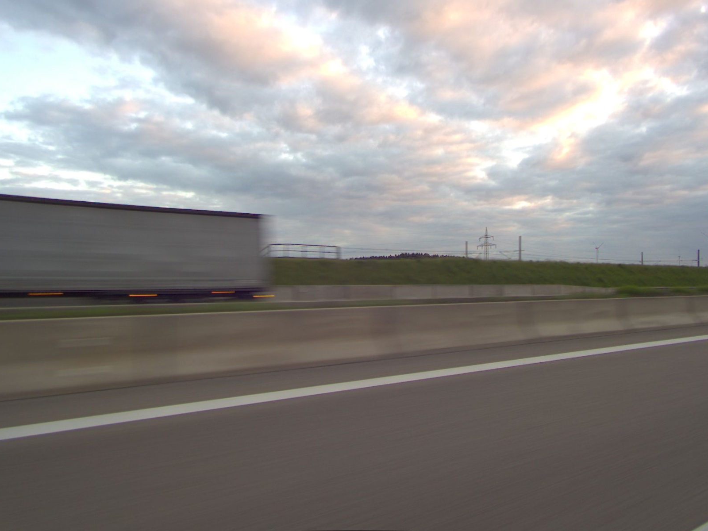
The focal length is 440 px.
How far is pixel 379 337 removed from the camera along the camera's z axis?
23.6 feet

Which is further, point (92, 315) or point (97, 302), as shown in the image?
point (97, 302)

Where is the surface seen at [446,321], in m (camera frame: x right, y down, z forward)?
(1.68, 0.99, 7.94)

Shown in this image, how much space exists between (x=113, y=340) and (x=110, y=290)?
11.7 meters

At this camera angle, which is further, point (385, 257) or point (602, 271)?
point (602, 271)

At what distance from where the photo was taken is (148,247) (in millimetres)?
16275

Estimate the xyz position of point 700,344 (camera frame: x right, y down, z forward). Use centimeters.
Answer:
(696, 152, 865)

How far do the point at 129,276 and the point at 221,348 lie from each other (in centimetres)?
1178

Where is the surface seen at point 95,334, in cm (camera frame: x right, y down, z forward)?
(-311, 79, 528)

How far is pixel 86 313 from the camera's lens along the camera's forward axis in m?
5.57

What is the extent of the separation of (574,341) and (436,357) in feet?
11.3

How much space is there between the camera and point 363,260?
35.3 metres

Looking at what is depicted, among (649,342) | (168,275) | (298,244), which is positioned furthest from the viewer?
(298,244)

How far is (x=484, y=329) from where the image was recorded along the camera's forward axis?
27.4ft

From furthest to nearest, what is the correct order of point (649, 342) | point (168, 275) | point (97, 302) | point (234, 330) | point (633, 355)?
point (168, 275) > point (649, 342) > point (633, 355) > point (97, 302) > point (234, 330)

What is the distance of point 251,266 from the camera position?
59.5ft

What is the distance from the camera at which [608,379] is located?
5.76 m

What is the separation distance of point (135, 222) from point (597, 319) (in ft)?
49.9

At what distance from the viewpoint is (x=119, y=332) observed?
540 cm

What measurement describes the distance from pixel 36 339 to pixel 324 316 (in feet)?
11.9

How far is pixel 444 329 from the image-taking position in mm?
7919

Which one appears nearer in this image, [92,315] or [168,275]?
[92,315]

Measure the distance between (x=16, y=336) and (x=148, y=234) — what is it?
12.2 metres
